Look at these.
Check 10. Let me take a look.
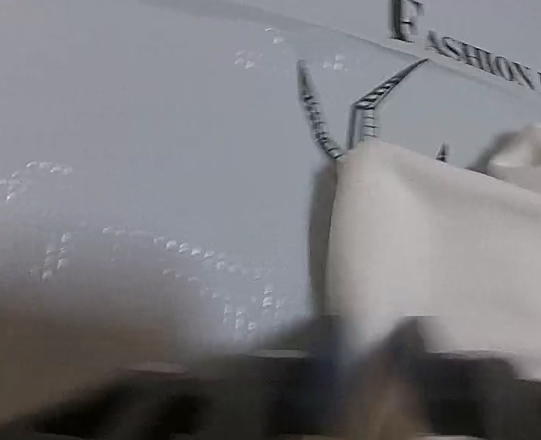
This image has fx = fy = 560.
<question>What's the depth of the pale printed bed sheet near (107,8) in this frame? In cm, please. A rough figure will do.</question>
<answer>18</answer>
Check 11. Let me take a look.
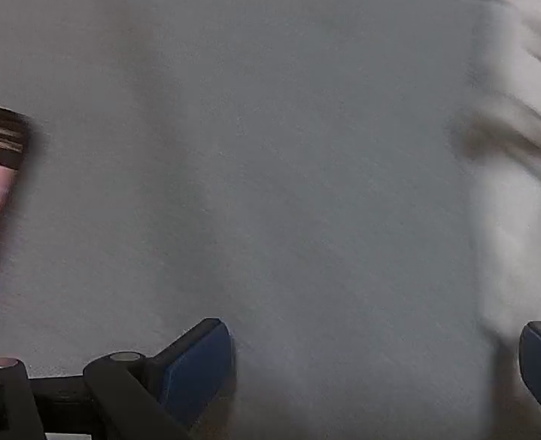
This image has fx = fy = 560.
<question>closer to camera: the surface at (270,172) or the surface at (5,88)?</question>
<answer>surface at (270,172)</answer>
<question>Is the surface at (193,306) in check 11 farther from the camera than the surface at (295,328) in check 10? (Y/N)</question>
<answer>Y</answer>
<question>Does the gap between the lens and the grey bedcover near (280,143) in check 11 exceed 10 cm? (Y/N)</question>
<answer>Y</answer>
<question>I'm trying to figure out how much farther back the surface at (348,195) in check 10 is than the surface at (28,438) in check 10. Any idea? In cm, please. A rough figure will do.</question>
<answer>9</answer>
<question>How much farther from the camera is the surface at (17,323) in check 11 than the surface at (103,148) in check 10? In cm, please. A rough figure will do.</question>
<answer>4</answer>
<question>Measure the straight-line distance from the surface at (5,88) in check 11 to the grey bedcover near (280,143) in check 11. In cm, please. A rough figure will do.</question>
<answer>15</answer>
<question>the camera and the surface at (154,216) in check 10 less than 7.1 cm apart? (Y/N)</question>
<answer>N</answer>
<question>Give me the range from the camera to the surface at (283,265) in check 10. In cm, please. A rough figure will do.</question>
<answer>18</answer>
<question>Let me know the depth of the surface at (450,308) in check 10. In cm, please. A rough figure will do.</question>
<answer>16</answer>
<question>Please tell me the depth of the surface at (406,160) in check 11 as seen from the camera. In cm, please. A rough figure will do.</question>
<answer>21</answer>
